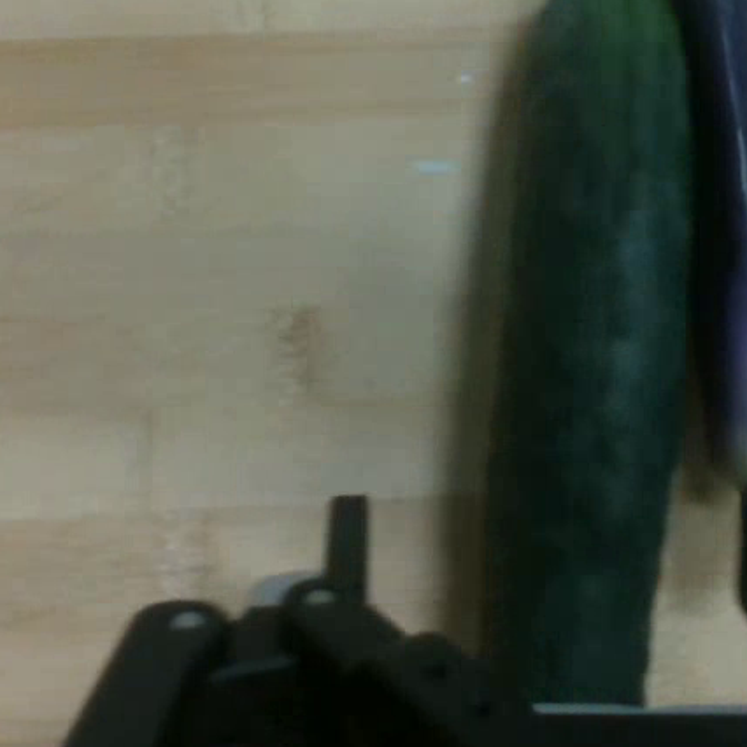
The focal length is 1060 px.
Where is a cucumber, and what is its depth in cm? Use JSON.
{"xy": [590, 398], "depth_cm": 21.9}
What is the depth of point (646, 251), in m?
0.226
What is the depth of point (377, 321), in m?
0.263
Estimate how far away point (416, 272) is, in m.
0.265
